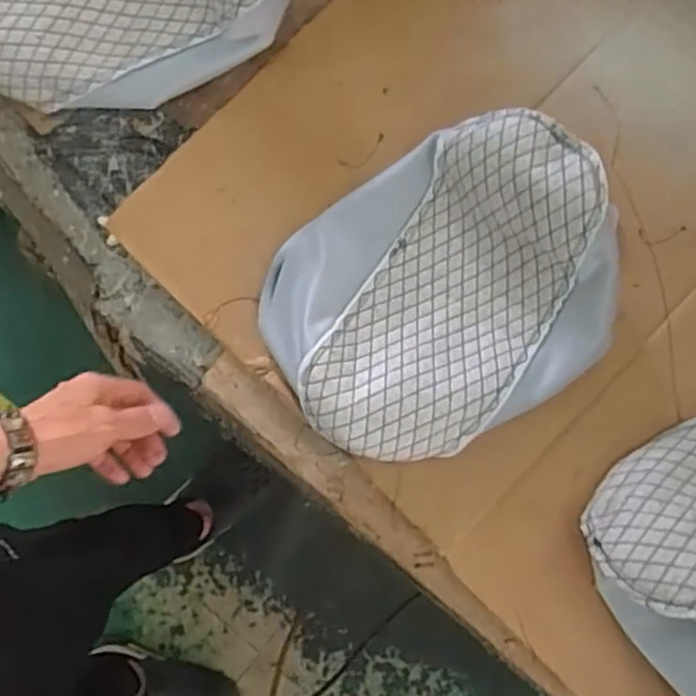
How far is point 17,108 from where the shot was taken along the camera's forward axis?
0.656m

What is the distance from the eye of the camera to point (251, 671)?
1255mm

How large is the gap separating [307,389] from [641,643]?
316mm

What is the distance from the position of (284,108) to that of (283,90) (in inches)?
0.69

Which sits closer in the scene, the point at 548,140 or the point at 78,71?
the point at 548,140

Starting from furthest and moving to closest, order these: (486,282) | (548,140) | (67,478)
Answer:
1. (67,478)
2. (486,282)
3. (548,140)

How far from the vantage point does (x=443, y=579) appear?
0.583 metres

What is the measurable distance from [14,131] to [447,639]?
106.0 centimetres

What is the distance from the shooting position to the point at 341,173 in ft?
2.063

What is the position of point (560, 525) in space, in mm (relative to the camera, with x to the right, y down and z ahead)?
(169, 142, 568)

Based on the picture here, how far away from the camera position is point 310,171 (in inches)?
24.83

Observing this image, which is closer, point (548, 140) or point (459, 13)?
point (548, 140)

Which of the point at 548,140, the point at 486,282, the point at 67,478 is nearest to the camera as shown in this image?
the point at 548,140

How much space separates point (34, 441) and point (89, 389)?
0.061m

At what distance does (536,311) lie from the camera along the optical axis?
59.2 centimetres

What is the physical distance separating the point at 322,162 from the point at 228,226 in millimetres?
100

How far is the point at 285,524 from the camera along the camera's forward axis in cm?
128.8

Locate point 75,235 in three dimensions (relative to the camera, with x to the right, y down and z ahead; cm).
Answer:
(-25.6, -10.6, 67.0)

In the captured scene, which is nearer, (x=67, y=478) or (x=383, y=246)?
(x=383, y=246)

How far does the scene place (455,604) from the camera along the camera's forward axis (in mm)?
589

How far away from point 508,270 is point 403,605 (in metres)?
0.845

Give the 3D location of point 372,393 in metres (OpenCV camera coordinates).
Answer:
(0.019, 0.036, 0.555)

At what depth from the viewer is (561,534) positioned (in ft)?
1.861
